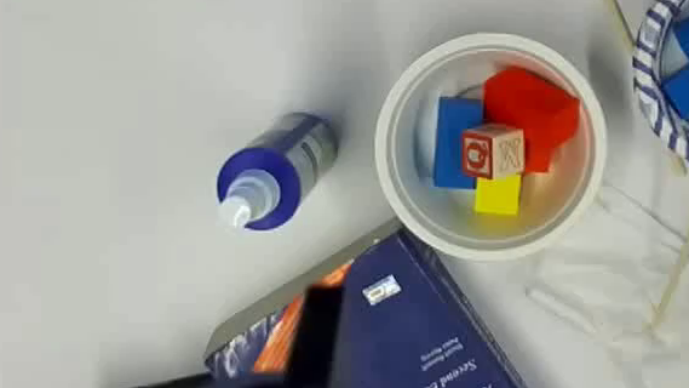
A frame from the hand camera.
How far back from the lens is the lettered cube near (493,152)? I need it in cm. 58.9 cm.
Could you estimate how far pixel (646,121) is from the camera? I need it in cm. 62.7 cm.
Range to the bowl near (493,249)? I need it in cm. 61.5 cm.
For the log: distance between the bowl near (493,249) and pixel (276,220)? I need it in cm. 16.8 cm.
How much extra depth does pixel (569,251) have over pixel (276,220)? I need it in cm. 12.4 cm.
Camera distance of pixel (351,60)? I need it in cm. 64.8 cm.
